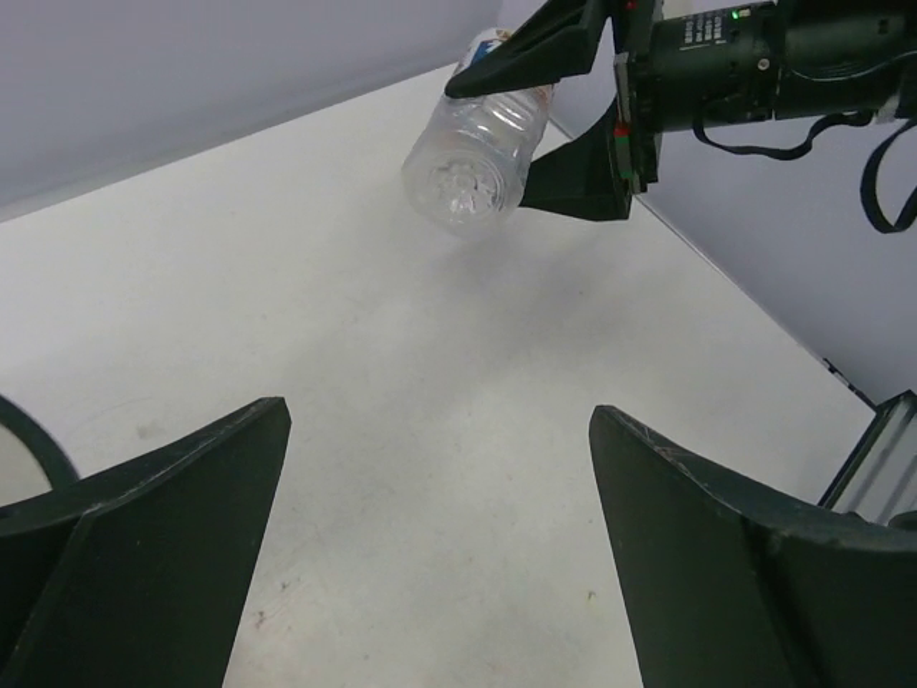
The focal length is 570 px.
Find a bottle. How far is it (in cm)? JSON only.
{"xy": [473, 158], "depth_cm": 27.6}
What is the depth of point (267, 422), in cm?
13.6
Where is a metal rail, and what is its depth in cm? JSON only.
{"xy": [881, 459], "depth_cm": 61.4}
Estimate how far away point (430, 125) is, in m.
0.291
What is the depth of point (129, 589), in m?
0.080
